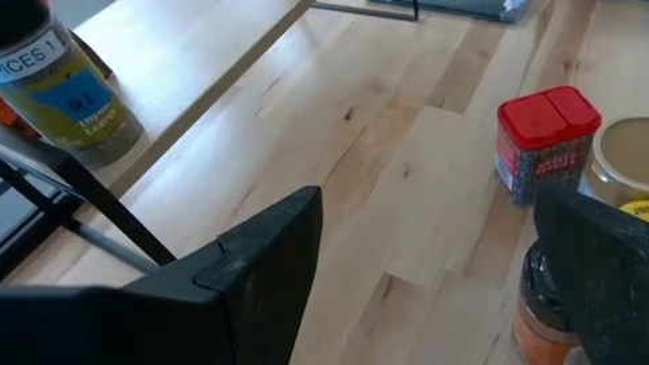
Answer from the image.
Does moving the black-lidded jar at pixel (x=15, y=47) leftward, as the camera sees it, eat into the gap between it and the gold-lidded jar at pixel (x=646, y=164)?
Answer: No
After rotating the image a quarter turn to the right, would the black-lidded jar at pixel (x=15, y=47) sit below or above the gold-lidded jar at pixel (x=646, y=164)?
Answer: Above
